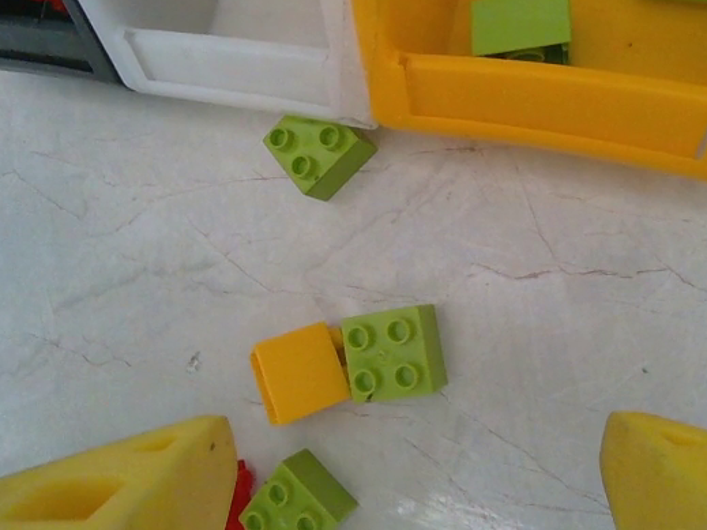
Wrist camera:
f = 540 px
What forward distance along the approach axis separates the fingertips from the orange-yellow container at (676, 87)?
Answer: 8.0 cm
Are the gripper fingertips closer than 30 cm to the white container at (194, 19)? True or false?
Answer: true
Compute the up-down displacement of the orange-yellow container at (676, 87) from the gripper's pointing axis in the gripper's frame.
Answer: 4.6 cm up
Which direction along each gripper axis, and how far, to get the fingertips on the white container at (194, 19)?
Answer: 10.0 cm left / 5.6 cm up / 19.3 cm forward
